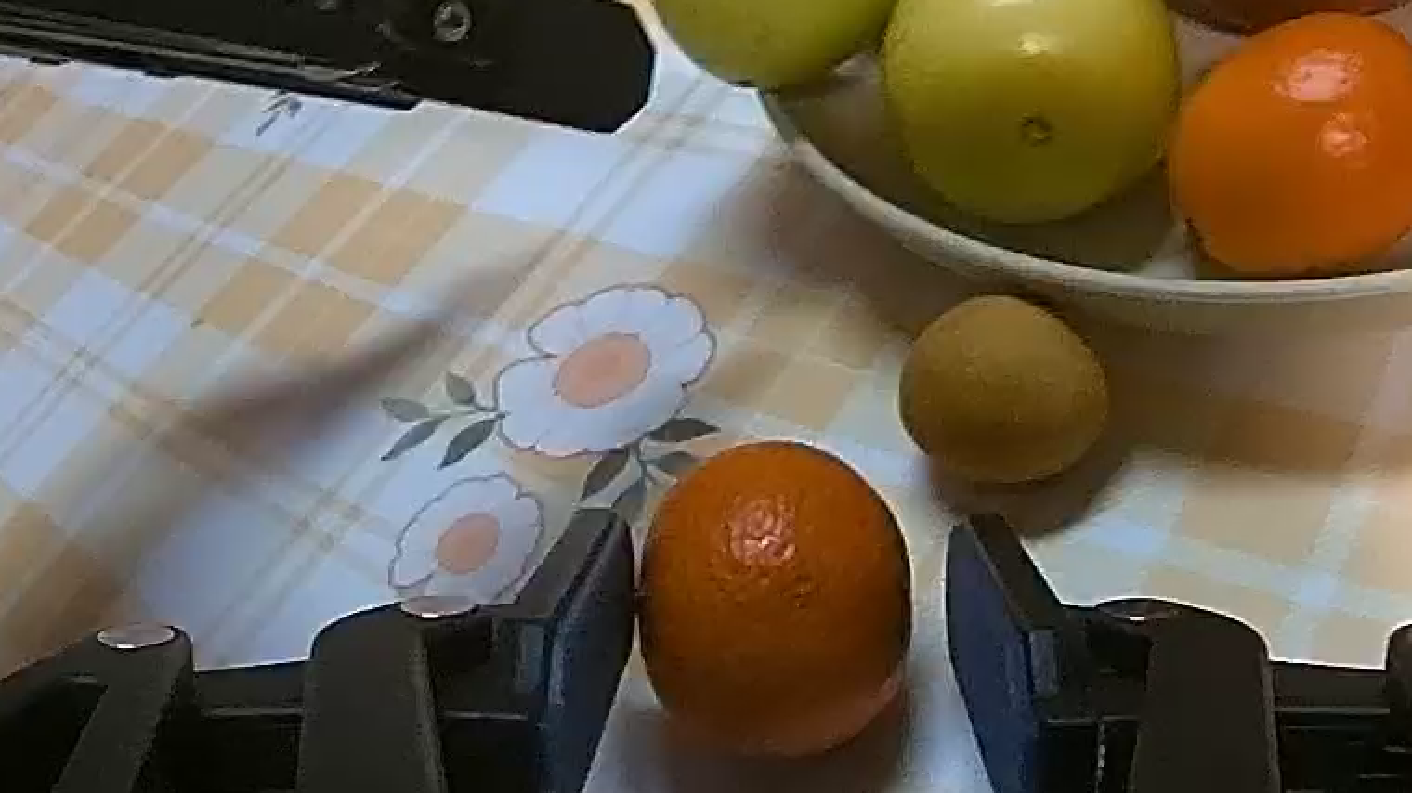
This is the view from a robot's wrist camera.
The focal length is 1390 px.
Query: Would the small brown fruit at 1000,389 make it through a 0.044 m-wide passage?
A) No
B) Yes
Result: B) Yes
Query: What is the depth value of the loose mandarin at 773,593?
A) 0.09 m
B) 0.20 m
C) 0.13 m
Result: C) 0.13 m
